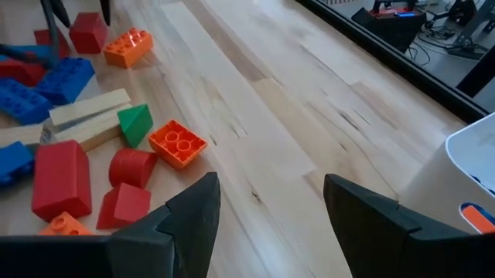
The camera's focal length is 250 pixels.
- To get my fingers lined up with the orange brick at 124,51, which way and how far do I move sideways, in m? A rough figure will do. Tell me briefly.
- For the orange brick at 124,51: 0.18 m to the left.
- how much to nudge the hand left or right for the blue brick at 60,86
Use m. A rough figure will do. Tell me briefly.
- Looks like 0.22 m to the left.
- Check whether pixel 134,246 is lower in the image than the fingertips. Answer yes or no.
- Yes.
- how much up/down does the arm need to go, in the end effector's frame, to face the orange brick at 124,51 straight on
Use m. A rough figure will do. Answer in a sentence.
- Jog 0.05 m up.
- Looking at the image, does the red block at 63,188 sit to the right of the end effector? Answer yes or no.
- No
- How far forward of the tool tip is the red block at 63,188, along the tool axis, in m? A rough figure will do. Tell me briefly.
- Still 0.07 m.
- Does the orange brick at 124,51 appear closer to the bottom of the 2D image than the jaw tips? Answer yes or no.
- No.
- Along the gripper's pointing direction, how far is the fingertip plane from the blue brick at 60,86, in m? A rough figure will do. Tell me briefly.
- About 0.18 m along the axis.
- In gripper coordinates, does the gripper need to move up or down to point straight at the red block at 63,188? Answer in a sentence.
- To aim directly at the red block at 63,188, the end effector must shift, in its own frame, down.
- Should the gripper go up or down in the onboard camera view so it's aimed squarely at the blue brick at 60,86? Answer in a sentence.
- Camera frame says up.
